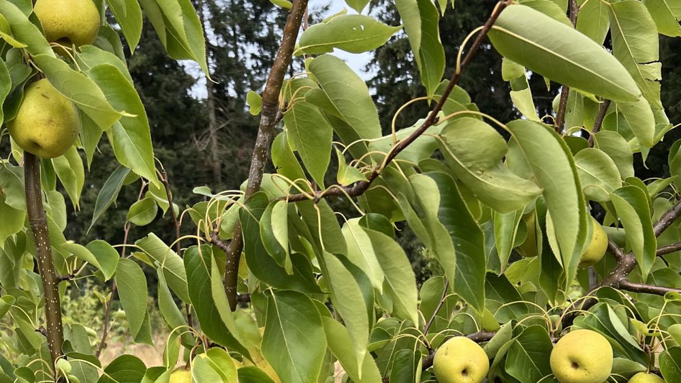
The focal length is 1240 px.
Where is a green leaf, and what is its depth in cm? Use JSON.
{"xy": [555, 187], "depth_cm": 82.9}
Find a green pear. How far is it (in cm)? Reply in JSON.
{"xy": [44, 121], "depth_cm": 103.2}
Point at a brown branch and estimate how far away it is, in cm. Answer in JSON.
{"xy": [415, 131], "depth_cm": 89.6}
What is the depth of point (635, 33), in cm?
115.2
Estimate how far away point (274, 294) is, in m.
0.96
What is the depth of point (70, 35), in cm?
105.1
